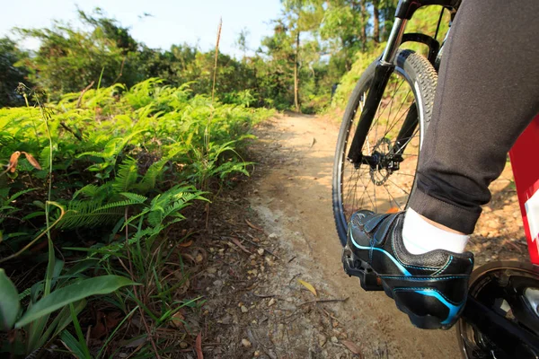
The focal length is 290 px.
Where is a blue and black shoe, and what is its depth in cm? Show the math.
Position in the image: (407, 270)
Edge pixels: (349, 229), (462, 309)
Span in the image = sqrt((462 - 349)^2 + (309 - 229)^2) = 138 px
True span ≈ 21.6 cm
Depth = focal length * true span / span in the image = 290 * 21.6 / 138 = 45.4 cm
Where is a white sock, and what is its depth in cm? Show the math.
Position in the image: (429, 236)
Edge pixels: (402, 227), (464, 247)
Span in the image = sqrt((464 - 402)^2 + (247 - 227)^2) = 65 px
True span ≈ 9.8 cm
Depth = focal length * true span / span in the image = 290 * 9.8 / 65 = 43.7 cm
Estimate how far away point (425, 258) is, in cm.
43.1
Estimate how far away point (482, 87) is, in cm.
36.9
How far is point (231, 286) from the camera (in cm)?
72.1
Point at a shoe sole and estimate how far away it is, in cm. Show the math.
Position in the image: (381, 285)
Edge pixels: (342, 256), (447, 328)
Span in the image = sqrt((447 - 342)^2 + (328 - 256)^2) = 127 px
True span ≈ 23.8 cm
Depth = focal length * true span / span in the image = 290 * 23.8 / 127 = 54.3 cm
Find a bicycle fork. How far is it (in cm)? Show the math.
Position in the image: (376, 90)
Edge pixels: (351, 161), (400, 18)
Span in the image = sqrt((400 - 351)^2 + (161 - 18)^2) = 151 px
True span ≈ 37.4 cm
Depth = focal length * true span / span in the image = 290 * 37.4 / 151 = 71.8 cm
